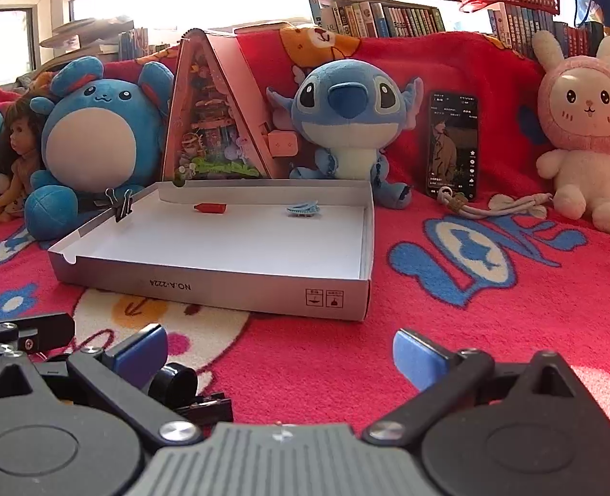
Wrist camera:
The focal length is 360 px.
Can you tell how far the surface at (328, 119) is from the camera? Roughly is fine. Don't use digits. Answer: Forty-one centimetres
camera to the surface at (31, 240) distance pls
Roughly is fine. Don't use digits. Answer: Thirty-nine centimetres
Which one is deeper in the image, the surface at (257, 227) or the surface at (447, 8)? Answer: The surface at (447, 8)
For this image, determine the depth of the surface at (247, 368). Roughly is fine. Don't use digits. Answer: Twenty-two centimetres
